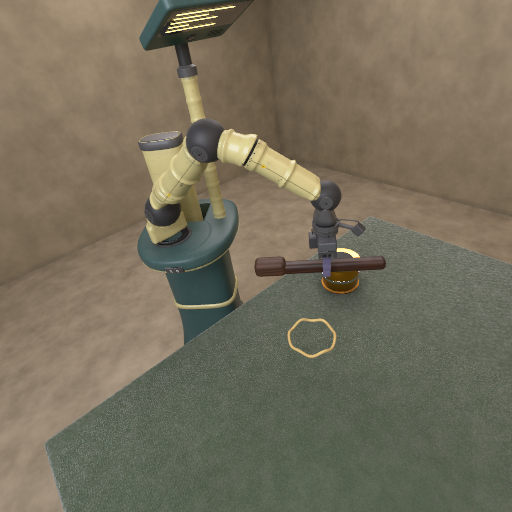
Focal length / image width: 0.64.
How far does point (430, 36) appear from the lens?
2.486m

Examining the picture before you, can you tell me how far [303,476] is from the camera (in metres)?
0.752

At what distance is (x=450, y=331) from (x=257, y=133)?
11.384ft

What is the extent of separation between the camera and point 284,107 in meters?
3.930

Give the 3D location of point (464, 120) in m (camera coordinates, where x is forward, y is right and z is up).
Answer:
(2.577, 1.610, 1.046)

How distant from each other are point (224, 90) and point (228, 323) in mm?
3062

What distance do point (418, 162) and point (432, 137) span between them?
25.1 centimetres

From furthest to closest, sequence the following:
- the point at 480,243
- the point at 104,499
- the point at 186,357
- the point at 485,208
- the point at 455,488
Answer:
the point at 485,208, the point at 480,243, the point at 186,357, the point at 104,499, the point at 455,488

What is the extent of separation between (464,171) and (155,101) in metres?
2.767

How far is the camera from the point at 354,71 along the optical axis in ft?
10.057

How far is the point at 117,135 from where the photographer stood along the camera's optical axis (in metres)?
2.982

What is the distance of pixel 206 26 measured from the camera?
857 mm

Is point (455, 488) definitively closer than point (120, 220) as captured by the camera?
Yes

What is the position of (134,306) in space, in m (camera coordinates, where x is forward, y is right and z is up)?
(2.390, -0.870, -0.362)

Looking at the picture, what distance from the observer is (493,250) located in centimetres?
235.2

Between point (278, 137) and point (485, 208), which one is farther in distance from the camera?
point (278, 137)

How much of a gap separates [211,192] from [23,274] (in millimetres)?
2592

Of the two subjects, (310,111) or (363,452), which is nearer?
(363,452)

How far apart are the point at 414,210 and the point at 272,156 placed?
8.335 feet

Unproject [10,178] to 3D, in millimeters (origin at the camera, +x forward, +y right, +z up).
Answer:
(2597, -1910, 603)

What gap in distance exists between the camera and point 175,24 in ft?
2.531

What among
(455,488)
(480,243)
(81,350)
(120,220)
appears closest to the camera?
(455,488)

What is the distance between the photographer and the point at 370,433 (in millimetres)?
806
